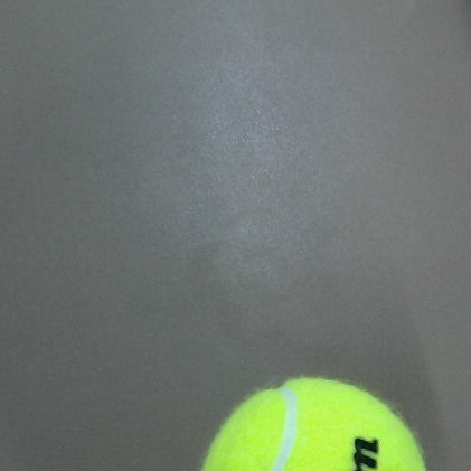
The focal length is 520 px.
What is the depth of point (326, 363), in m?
0.202
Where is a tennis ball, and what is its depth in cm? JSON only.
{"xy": [312, 459], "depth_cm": 13.0}
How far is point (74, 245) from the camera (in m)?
0.204
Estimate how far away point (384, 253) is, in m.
0.218
